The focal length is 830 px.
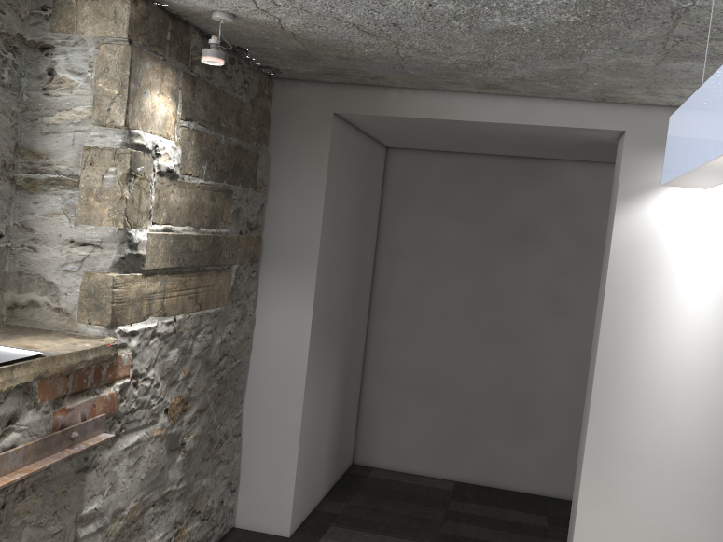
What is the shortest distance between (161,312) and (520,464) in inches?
113

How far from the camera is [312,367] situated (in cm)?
399

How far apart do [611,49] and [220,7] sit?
125cm

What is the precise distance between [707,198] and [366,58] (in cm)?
155

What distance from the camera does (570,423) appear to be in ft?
16.3

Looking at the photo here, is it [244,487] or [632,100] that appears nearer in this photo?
[632,100]

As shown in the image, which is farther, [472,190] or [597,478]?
[472,190]

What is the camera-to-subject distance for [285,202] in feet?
12.7

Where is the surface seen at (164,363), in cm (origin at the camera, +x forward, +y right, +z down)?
(300, -71, 34)

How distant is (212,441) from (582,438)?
169 centimetres

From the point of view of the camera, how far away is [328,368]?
4.31 meters

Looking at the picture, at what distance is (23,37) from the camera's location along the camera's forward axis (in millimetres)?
2596

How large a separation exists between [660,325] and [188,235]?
201 cm

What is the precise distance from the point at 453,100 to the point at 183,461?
75.9 inches

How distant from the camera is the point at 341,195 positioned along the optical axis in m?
4.16

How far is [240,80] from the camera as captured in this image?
11.1 ft

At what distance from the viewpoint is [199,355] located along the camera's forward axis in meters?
3.29

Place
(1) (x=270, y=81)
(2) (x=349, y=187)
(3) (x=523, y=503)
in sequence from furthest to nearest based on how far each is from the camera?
1. (3) (x=523, y=503)
2. (2) (x=349, y=187)
3. (1) (x=270, y=81)

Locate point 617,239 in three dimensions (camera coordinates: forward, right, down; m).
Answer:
(3.57, 1.10, -0.14)

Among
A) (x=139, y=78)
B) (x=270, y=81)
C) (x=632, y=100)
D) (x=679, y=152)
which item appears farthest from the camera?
(x=270, y=81)

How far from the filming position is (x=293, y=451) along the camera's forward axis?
3.90 meters

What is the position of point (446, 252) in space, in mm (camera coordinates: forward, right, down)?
(5089, 522, -114)

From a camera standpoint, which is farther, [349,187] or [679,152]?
[349,187]
